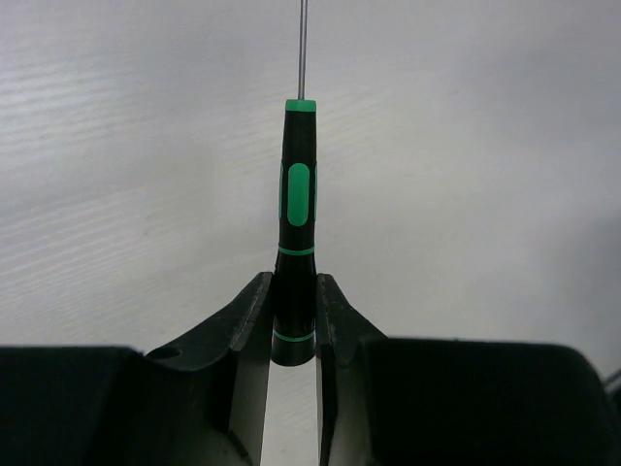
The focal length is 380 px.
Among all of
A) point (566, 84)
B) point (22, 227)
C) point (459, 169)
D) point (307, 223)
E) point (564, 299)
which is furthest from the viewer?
point (564, 299)

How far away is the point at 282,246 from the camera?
0.133m

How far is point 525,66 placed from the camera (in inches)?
10.51

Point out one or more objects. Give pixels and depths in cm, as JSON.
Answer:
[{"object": "black-green screwdriver", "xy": [296, 209], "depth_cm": 12.6}, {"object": "table", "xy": [485, 146], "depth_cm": 26.2}]

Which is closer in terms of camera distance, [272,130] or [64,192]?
[64,192]

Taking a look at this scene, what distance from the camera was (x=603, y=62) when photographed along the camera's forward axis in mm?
296

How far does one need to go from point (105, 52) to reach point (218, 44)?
5.3cm

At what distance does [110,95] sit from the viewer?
6.84 inches

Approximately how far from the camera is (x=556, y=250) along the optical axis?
0.305m

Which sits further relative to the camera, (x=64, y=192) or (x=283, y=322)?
(x=64, y=192)

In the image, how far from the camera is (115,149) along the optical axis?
0.178m

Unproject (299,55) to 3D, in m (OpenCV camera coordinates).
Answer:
(-0.004, -0.099, 0.205)

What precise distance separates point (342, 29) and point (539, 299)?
0.836 feet

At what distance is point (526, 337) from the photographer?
0.305 metres

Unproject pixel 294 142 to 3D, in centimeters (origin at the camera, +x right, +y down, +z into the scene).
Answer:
(-0.4, -3.1, 12.0)

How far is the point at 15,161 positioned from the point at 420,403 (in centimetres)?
19.6

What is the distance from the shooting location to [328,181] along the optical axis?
22.1 centimetres
